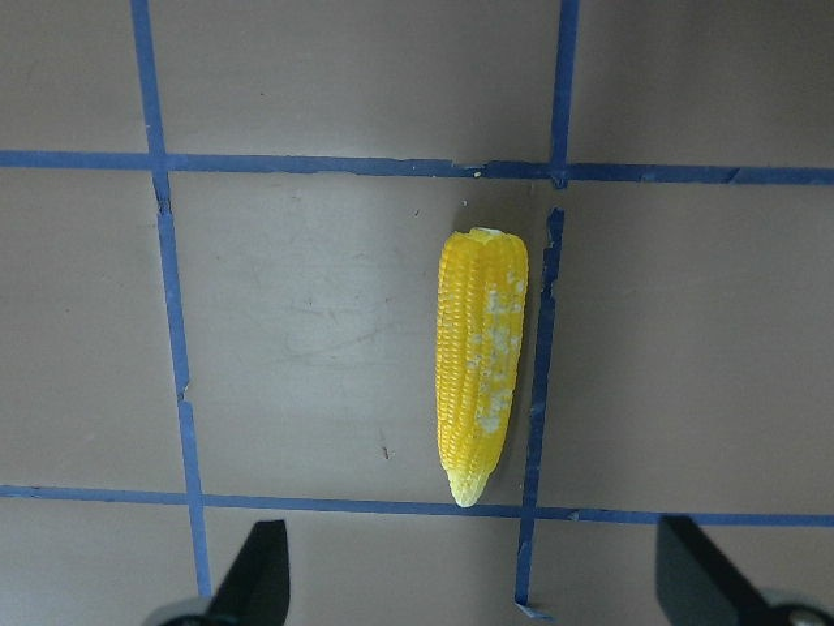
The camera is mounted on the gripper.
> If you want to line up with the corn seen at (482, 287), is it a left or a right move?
right
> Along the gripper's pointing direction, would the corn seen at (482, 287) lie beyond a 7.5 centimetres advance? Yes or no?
yes
